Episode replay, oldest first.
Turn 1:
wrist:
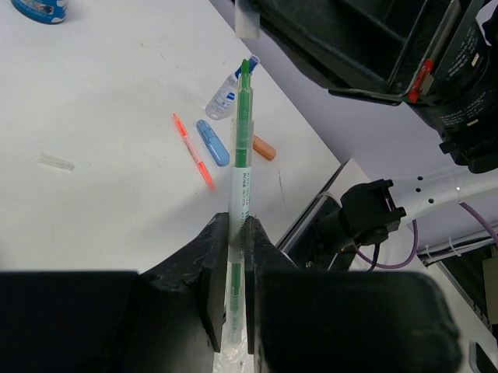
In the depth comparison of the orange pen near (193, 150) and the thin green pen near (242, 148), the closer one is the thin green pen.
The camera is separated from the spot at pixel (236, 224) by 13.7 centimetres.
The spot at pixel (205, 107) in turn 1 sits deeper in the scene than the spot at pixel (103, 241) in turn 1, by 20.3 centimetres.
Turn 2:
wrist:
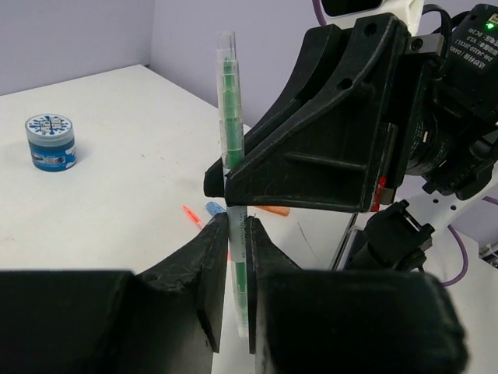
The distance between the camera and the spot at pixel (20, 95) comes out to 60.9 centimetres.
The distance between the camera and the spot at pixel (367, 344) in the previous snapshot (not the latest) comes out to 2.9 centimetres.
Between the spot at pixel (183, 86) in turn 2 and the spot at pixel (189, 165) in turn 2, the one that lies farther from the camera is the spot at pixel (183, 86) in turn 2.
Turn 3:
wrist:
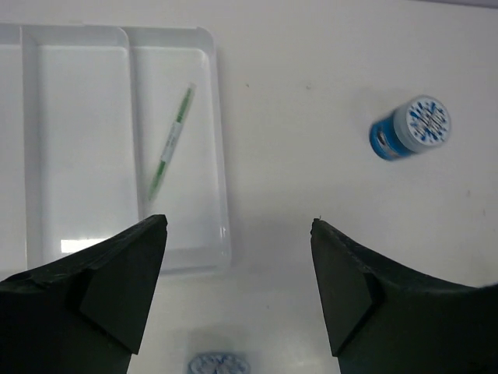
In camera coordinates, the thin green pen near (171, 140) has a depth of 35.1 centimetres.
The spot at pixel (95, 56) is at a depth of 34.4 centimetres.
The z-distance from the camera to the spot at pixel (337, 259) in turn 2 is 53.7 centimetres.
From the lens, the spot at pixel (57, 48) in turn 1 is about 41.0 centimetres away.
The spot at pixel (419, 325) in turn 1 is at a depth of 3.1 centimetres.
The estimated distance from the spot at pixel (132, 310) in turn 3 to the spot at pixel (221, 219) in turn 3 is 24.4 centimetres.
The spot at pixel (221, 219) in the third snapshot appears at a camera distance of 35.3 centimetres.
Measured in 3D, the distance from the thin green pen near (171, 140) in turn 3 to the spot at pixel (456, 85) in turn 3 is 42.6 centimetres.
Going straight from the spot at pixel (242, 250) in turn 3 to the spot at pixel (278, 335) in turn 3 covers 10.8 centimetres.
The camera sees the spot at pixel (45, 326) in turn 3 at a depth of 6.4 centimetres.
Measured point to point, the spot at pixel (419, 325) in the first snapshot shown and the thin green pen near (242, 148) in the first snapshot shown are 10.8 centimetres apart.
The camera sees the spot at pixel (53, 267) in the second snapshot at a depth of 38.4 centimetres.
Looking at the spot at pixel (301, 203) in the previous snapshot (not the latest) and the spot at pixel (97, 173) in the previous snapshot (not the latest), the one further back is the spot at pixel (97, 173) in the previous snapshot (not the latest).
